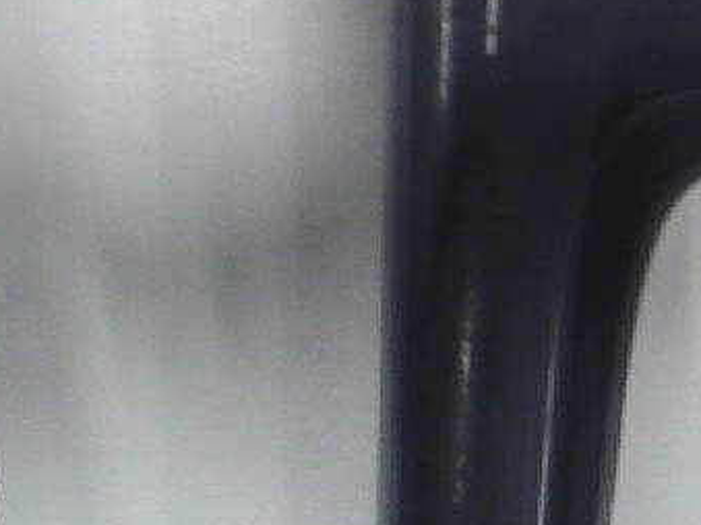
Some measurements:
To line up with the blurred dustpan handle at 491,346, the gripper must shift right.
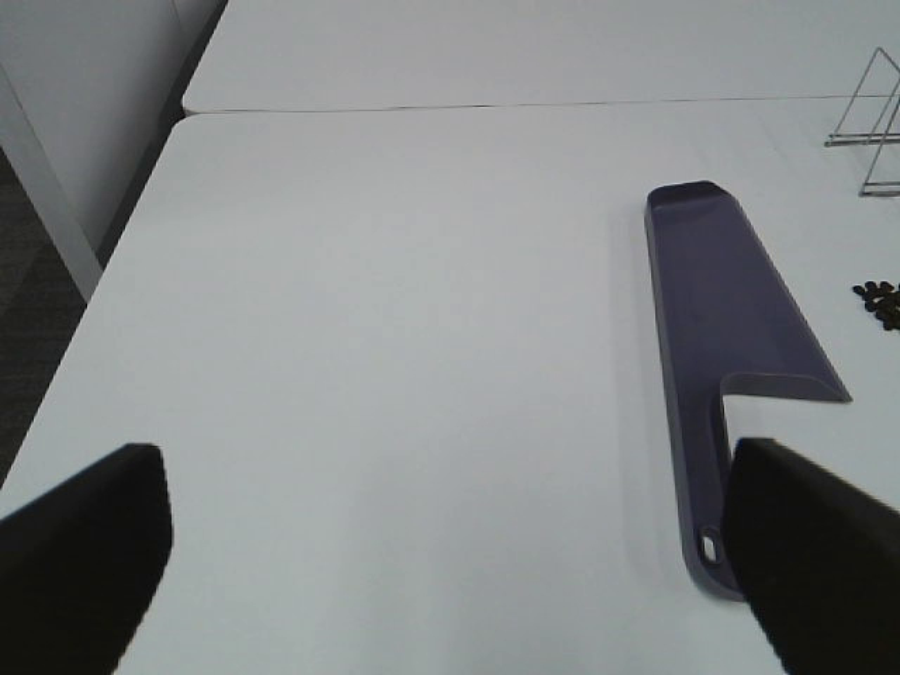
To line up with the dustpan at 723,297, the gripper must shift right.
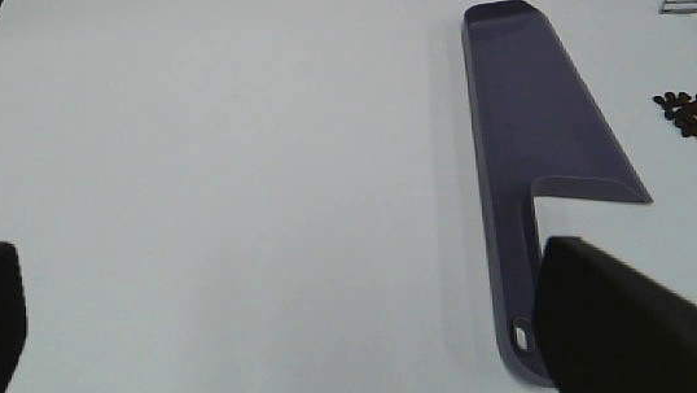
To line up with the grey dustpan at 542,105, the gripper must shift right.
